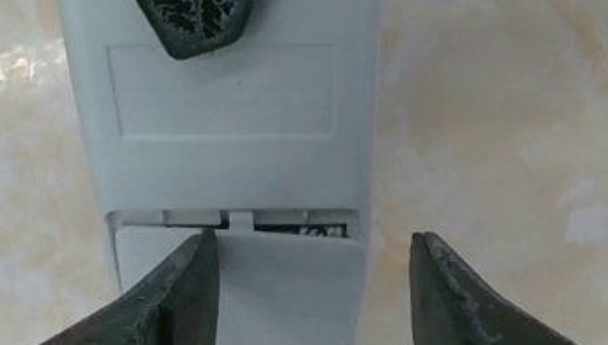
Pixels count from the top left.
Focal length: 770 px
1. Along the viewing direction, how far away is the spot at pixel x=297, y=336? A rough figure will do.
7 in
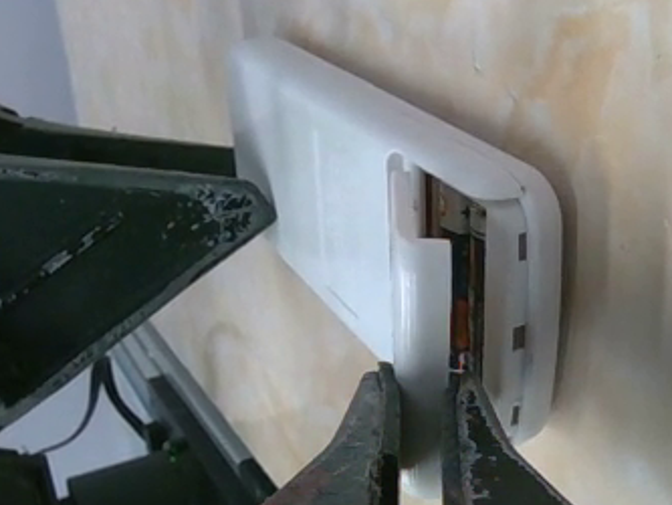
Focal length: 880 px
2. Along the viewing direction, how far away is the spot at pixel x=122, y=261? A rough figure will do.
9 in
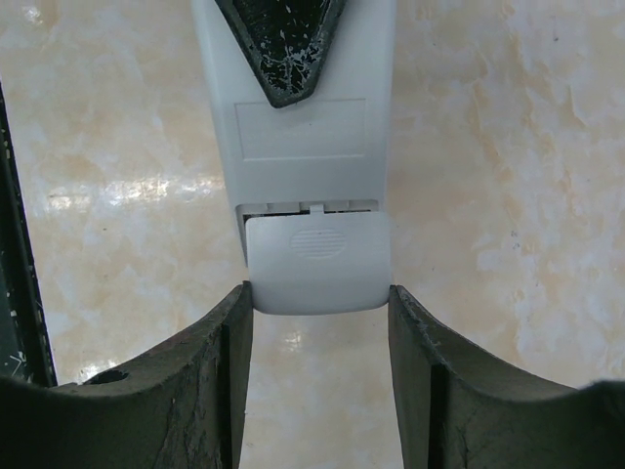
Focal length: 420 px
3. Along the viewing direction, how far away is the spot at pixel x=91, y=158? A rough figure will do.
9 in
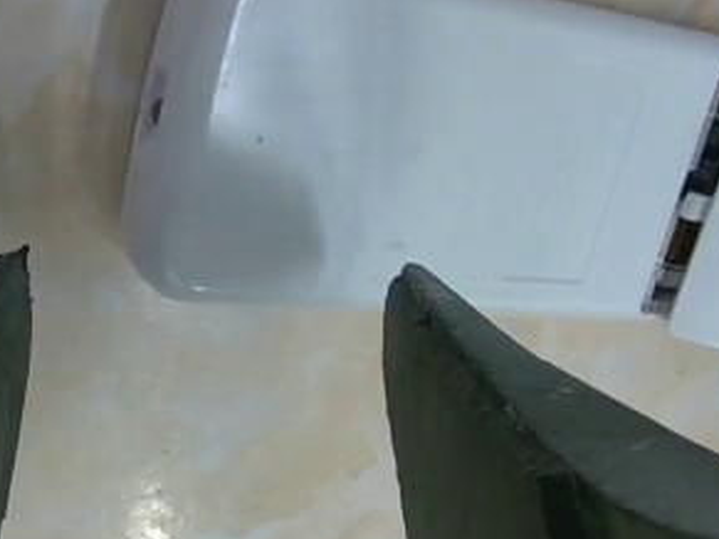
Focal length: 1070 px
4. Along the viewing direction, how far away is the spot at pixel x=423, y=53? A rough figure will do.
6 in
